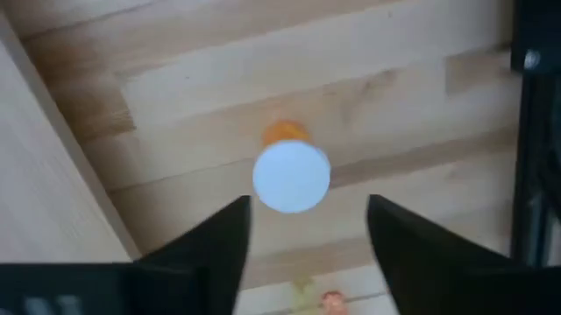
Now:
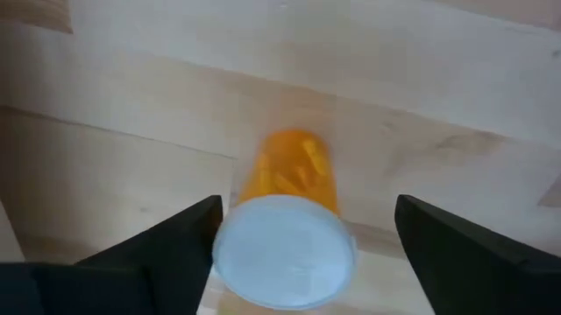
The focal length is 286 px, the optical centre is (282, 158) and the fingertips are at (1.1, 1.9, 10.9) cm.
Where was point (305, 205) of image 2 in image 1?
[292, 145]
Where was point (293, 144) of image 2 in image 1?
[279, 132]
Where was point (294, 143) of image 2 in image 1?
[280, 130]
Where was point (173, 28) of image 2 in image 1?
[187, 97]
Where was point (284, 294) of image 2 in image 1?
[300, 197]
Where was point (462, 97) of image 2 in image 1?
[357, 59]
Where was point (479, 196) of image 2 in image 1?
[409, 109]
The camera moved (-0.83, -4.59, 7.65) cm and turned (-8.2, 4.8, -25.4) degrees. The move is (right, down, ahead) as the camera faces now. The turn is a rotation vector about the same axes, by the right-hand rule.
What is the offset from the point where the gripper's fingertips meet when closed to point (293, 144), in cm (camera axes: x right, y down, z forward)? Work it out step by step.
In image 1: (279, 132)
Lens distortion: small
With the camera's turn undone = (279, 132) rotated by (8.2, -4.8, 25.4) degrees = (276, 87)
Shift in y = 87 - 144 = -57 px
Pixels from centre = 87 - 158 = -71 px
Depth = (focal length × move down - pixels from centre × move ahead) / shift = (286 × (-4.59) - (-71) × 7.65) / (-57) = (-1312.74 - (-543.15)) / (-57) = -769.59 / (-57) = 13.5 cm
Right of the camera = (x - centre x) × depth / focal length = (293 - 282) × 13.5 / 286 = 0.5 cm
Down from the camera = (y - centre y) × depth / focal length = (144 - 158) × 13.5 / 286 = -0.7 cm
Offset = (right, down, depth) - fingertips = (0.5, -0.7, 13.5) - (1.1, 1.9, 10.9) = (-0.6, -2.6, 2.6) cm
Between the fingers? no
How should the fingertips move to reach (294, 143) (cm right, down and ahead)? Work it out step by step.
In image 1: (280, 130)
Lens distortion: small
With the camera's turn undone = (280, 130) rotated by (8.2, -4.8, 25.4) degrees = (278, 86)
Shift in y = 86 - 143 = -57 px
Pixels from centre = 86 - 158 = -72 px
Depth = (focal length × move down - pixels from centre × move ahead) / shift = (286 × (-4.59) - (-72) × 7.65) / (-57) = (-1312.74 - (-550.8)) / (-57) = -761.94 / (-57) = 13.4 cm
Right of the camera = (x - centre x) × depth / focal length = (294 - 282) × 13.4 / 286 = 0.6 cm
Down from the camera = (y - centre y) × depth / focal length = (143 - 158) × 13.4 / 286 = -0.7 cm
Offset = (right, down, depth) - fingertips = (0.6, -0.7, 13.4) - (1.1, 1.9, 10.9) = (-0.5, -2.6, 2.5) cm
Between the fingers? no
